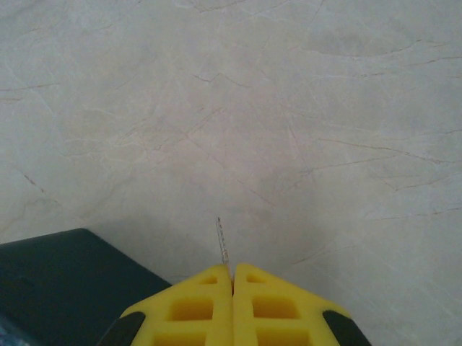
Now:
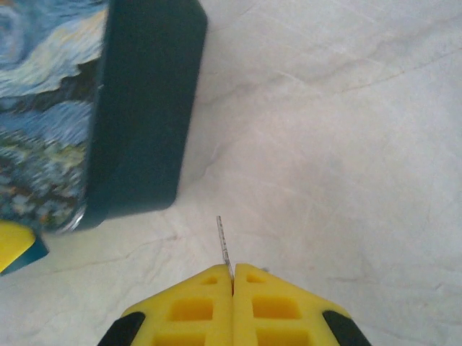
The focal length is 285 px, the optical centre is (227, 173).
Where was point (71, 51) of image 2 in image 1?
out of view
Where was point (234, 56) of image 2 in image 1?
hidden
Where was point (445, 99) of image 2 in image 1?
out of view
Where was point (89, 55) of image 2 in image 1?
out of view
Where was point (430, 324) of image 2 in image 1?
out of view
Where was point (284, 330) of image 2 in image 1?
on the gripper
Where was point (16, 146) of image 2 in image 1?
out of view
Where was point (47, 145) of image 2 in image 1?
out of view
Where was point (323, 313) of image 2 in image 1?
on the gripper
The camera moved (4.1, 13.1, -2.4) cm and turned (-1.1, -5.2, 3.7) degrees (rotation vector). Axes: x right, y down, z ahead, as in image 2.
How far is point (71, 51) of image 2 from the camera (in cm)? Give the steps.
In image 1: out of view, so can't triangulate
Estimated depth ≈ 10.1 cm
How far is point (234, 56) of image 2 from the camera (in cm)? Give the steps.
In image 1: hidden, so can't triangulate
Estimated depth ≈ 16.3 cm
